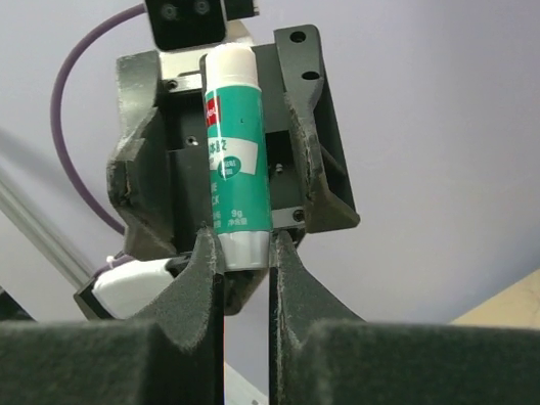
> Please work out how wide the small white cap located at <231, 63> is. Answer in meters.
0.018 m
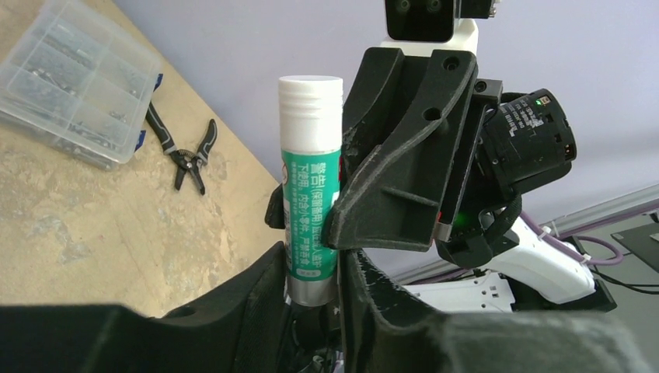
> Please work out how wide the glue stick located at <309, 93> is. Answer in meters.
0.018 m
